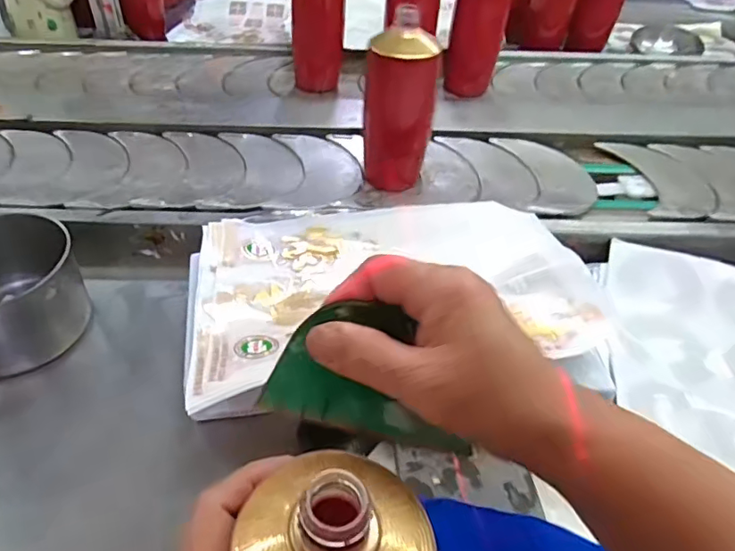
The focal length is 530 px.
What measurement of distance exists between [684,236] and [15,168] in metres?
0.80

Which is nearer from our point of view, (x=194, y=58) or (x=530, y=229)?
(x=530, y=229)

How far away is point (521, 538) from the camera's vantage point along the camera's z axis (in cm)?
35.0

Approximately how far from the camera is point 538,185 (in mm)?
705

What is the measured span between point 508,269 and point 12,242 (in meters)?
0.49

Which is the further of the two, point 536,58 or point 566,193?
point 536,58

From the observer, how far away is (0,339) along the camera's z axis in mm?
446

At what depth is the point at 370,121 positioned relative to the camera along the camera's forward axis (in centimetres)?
62.4

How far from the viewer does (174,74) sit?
877 mm

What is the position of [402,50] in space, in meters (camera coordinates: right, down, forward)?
(0.037, -0.241, 0.569)

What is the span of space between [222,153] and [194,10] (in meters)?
0.62

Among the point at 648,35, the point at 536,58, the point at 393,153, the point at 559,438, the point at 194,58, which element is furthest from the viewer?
the point at 648,35

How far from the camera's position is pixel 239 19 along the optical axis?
44.47 inches

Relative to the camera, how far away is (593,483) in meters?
0.22

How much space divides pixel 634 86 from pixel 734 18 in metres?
0.76

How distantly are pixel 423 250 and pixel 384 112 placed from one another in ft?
0.61

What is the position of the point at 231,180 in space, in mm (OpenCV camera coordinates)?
(-175, -122, 666)

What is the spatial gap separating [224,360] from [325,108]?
1.673 ft

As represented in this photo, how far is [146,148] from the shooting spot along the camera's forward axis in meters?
0.69

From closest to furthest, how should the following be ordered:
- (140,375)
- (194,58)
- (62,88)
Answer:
(140,375) → (62,88) → (194,58)

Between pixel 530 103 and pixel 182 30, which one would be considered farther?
pixel 182 30

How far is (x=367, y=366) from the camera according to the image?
0.22 metres

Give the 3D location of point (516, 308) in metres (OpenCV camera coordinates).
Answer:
(0.132, 0.030, 0.484)
